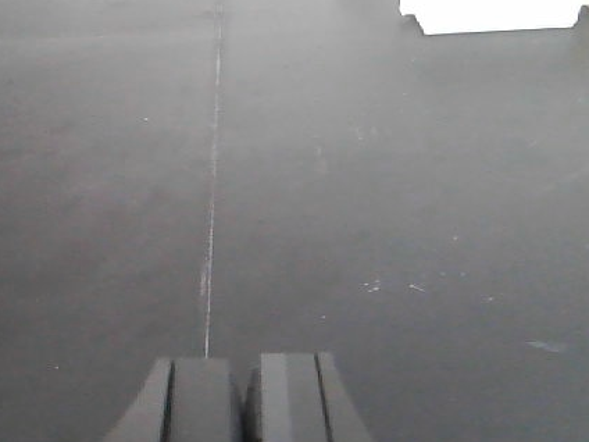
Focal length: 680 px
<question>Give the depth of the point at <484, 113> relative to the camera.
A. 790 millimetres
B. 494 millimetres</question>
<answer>B</answer>
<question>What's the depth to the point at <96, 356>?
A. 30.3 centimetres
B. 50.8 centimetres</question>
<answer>A</answer>
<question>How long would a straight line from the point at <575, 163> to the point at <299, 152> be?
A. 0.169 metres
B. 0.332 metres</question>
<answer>A</answer>
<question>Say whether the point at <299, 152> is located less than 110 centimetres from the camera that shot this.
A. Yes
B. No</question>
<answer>A</answer>
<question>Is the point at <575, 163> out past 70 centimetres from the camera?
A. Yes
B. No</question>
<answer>B</answer>
